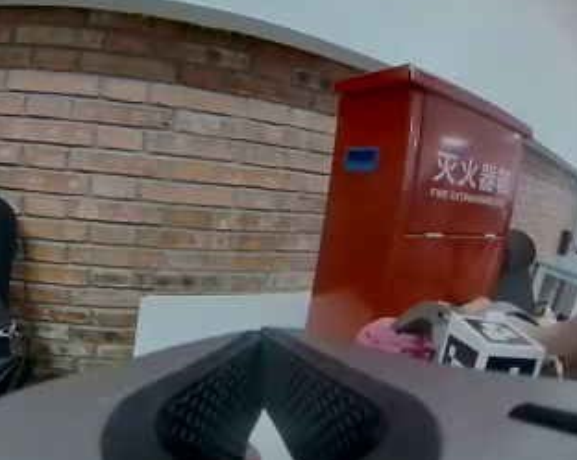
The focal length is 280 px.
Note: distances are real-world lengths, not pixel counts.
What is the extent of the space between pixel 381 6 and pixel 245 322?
892mm

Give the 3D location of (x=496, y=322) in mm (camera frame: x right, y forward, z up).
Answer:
(189, 226, -88)

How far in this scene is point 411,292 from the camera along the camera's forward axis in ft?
1.334

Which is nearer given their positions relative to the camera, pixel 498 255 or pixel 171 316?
pixel 498 255

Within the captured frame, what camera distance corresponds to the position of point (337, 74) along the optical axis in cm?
73.7

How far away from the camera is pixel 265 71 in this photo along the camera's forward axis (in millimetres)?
653

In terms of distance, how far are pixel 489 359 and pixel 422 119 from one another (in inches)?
11.35

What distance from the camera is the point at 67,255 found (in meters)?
0.578

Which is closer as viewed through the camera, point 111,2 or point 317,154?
point 111,2

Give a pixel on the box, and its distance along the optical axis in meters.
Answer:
[418, 207], 0.370 meters

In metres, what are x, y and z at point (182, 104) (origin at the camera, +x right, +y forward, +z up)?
(-0.255, 0.596, 0.301)

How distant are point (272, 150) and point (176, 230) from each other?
0.329m

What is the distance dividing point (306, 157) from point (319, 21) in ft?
1.182

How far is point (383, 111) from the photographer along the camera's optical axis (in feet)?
1.228

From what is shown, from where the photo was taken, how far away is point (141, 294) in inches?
26.89

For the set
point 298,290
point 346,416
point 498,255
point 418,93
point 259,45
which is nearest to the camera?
point 346,416

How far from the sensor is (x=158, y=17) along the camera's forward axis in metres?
0.507

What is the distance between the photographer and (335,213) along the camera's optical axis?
0.495 m
